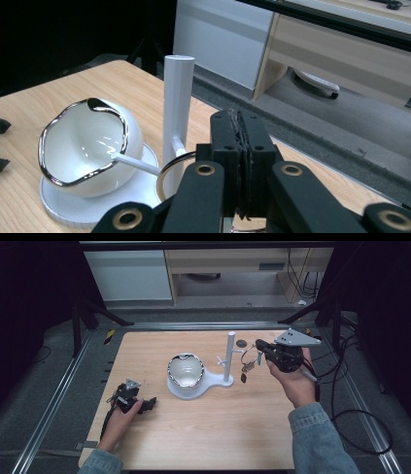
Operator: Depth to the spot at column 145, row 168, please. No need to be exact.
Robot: About 23 centimeters.
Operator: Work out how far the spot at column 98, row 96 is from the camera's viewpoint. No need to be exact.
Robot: 56 centimeters.
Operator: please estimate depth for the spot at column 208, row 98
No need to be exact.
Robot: 168 centimeters.
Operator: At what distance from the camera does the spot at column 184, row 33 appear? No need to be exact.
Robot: Close to 182 centimeters.
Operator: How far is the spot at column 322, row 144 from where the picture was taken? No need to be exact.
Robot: That's 143 centimeters.
